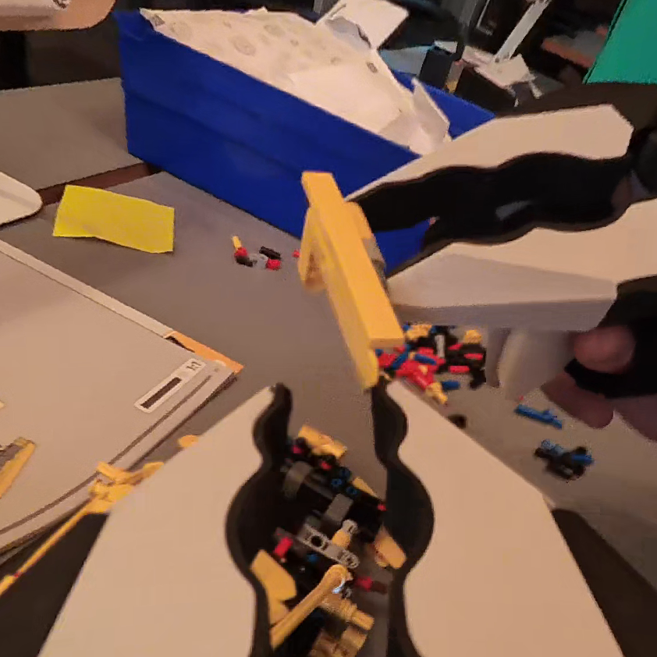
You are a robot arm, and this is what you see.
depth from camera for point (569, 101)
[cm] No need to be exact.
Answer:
It's about 21 centimetres away.
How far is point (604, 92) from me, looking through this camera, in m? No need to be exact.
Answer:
About 0.21 metres.
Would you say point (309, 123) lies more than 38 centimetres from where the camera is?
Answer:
Yes.
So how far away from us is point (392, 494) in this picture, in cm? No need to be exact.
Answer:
I'd estimate 11 centimetres.
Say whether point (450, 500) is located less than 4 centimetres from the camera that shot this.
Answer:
No.
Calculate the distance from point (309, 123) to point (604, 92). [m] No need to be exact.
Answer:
Looks like 0.30 metres.
